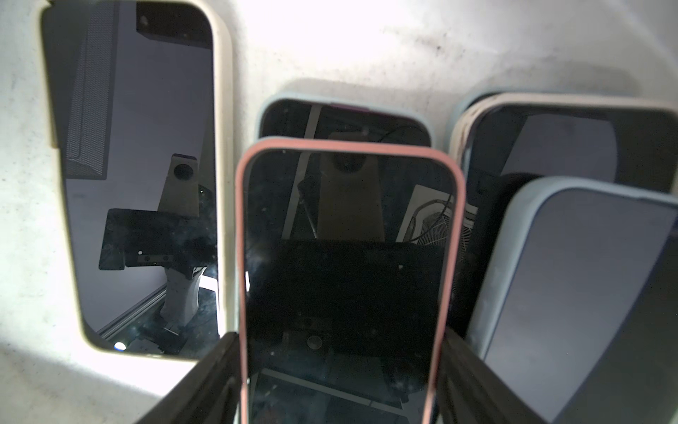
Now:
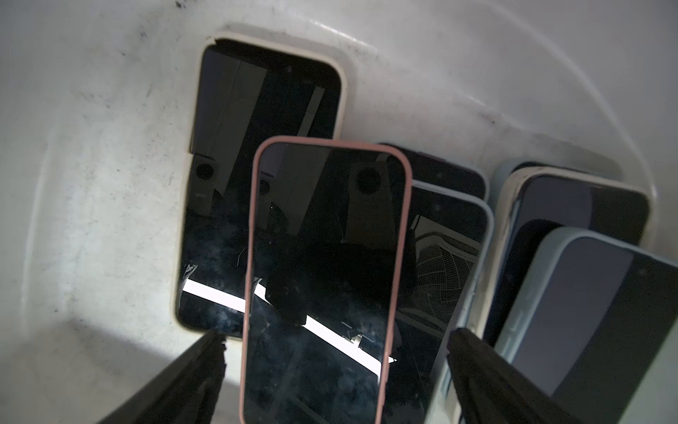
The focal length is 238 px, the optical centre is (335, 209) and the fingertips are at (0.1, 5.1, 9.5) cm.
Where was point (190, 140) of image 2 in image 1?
[51, 132]
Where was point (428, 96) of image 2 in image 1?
[342, 27]
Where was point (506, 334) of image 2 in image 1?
[472, 334]
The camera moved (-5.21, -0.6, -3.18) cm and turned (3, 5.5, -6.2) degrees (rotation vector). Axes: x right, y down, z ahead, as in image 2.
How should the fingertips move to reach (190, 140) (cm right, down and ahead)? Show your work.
Same point in image 1: (51, 132)
Lens distortion: small
With the camera's turn undone = (51, 132) rotated by (-3, -5.5, 6.2) degrees = (6, 102)
Disparity in x = 6 - 190 = -184 px
Pixels from centre = 6 - 335 = -329 px
Depth = (focal length * move right - pixels from centre * move ahead) / disparity = (238 * (-5.21) - (-329) * (-3.18)) / (-184) = (-1239.98 - 1046.22) / (-184) = -2286.2 / (-184) = 12.4 cm
Right of the camera ≈ -7.6 cm
Down from the camera ≈ -3.4 cm
From the fingertips = (right, down, depth) - fingertips = (-7.6, -3.4, 12.4) - (0.1, 5.1, 9.5) = (-7.7, -8.5, 2.9) cm
Would the fingertips close on that exact spot? no
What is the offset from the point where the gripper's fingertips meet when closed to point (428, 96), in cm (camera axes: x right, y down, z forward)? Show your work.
Same point in image 1: (342, 27)
Lens distortion: small
With the camera's turn undone = (342, 27) rotated by (-3, -5.5, 6.2) degrees = (338, 47)
Disparity in x = 338 - 428 = -90 px
Pixels from centre = 338 - 335 = 3 px
Depth = (focal length * move right - pixels from centre * move ahead) / disparity = (238 * (-5.21) - 3 * (-3.18)) / (-90) = (-1239.98 - (-9.54)) / (-90) = -1230.44 / (-90) = 13.7 cm
Right of the camera ≈ 5.4 cm
Down from the camera ≈ -6.1 cm
From the fingertips = (right, down, depth) - fingertips = (5.4, -6.1, 13.7) - (0.1, 5.1, 9.5) = (5.3, -11.2, 4.2) cm
Would the fingertips close on that exact spot? no
